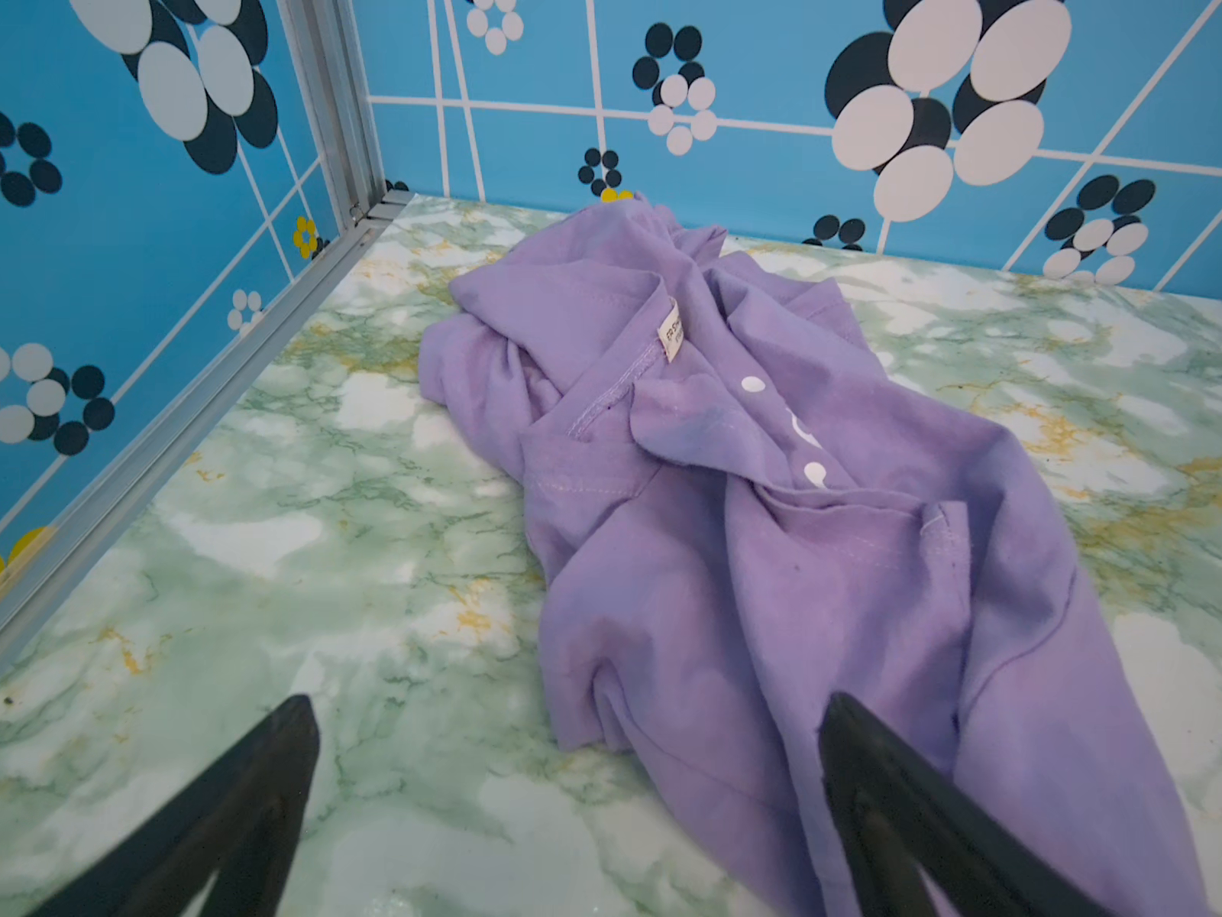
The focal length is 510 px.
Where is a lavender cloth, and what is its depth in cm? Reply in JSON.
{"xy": [811, 536], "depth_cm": 18.4}
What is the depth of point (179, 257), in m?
0.326
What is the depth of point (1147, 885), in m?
0.117
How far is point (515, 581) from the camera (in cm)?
21.8
